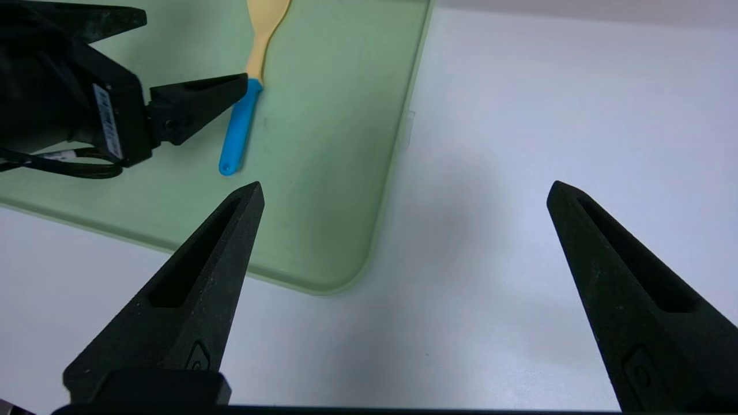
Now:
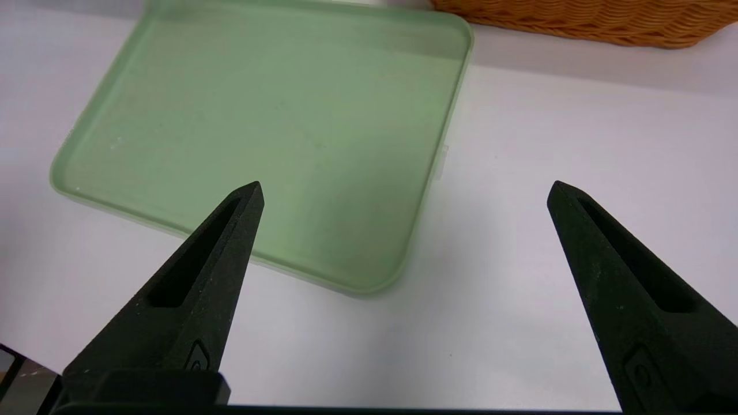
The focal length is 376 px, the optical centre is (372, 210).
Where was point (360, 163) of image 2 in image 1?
[314, 139]
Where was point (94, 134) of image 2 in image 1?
hidden
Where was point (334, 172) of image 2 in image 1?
[285, 151]
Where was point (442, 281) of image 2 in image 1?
[415, 272]
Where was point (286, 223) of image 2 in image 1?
hidden
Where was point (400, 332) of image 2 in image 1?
[372, 331]
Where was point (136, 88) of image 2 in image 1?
hidden
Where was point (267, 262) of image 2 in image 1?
hidden
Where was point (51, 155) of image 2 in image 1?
out of view
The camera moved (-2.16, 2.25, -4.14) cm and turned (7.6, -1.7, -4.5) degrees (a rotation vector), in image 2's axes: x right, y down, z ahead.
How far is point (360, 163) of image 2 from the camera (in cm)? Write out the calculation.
In image 1: (314, 139)
Lens distortion: small
Without the rotation = (314, 139) rotated by (-7.6, 1.7, 4.5) degrees = (330, 186)
Parallax in x = 330 - 360 = -30 px
Pixels from centre = 330 - 372 = -42 px
Depth = (focal length × move right - pixels from centre × move ahead) / parallax = (376 × (-2.16) - (-42) × (-4.14)) / (-30) = (-812.16 - 173.88) / (-30) = -986.04 / (-30) = 32.9 cm
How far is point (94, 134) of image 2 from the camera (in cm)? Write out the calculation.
In image 1: hidden, so can't triangulate
Estimated depth ≈ 40.0 cm
